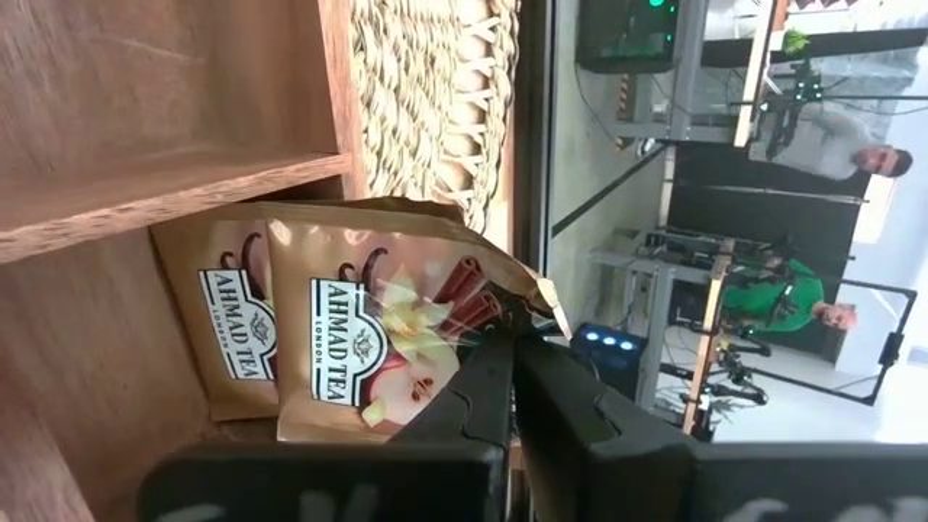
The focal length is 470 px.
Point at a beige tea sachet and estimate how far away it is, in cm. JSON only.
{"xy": [380, 337], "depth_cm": 11.0}
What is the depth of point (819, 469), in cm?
3.6
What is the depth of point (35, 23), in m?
0.091
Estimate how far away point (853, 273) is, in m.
3.267
